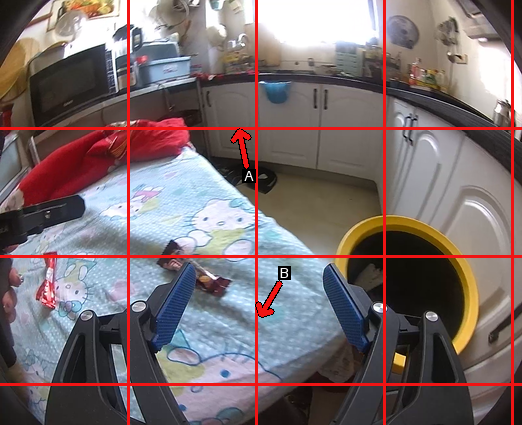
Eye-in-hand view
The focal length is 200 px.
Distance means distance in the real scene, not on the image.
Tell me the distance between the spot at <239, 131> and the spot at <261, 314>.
139.4cm
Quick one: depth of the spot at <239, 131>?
136.1cm
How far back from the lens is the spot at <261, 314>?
15.6cm
